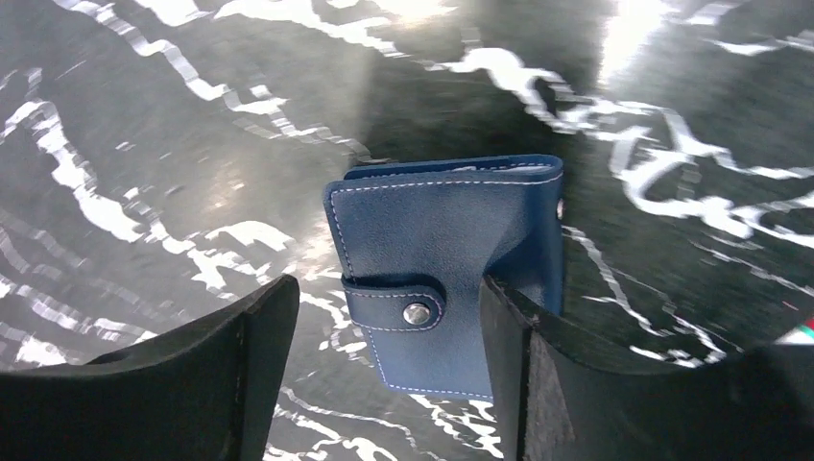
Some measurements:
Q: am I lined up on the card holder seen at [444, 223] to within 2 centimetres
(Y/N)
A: N
